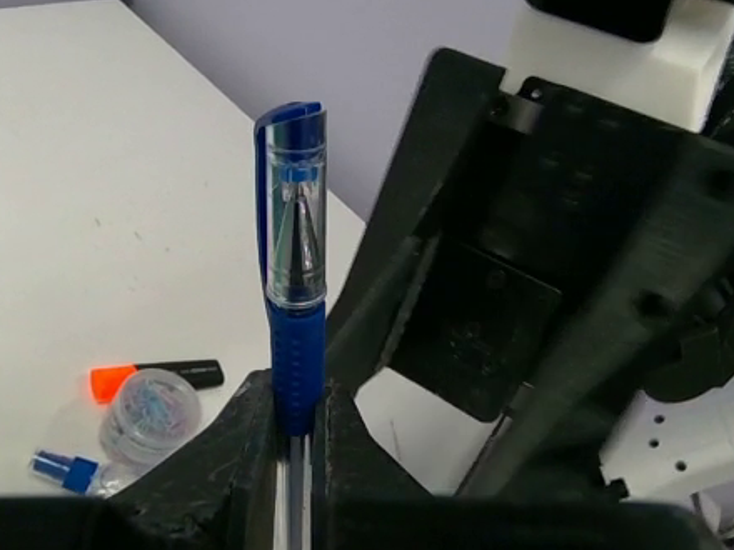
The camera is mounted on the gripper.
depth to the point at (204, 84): 81.5 centimeters
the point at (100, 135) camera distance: 65.7 centimeters
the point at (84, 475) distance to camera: 40.2 centimeters
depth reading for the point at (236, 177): 72.6 centimeters
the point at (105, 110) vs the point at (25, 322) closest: the point at (25, 322)
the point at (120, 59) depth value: 76.0 centimeters
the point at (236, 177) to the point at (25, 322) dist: 30.8 centimeters
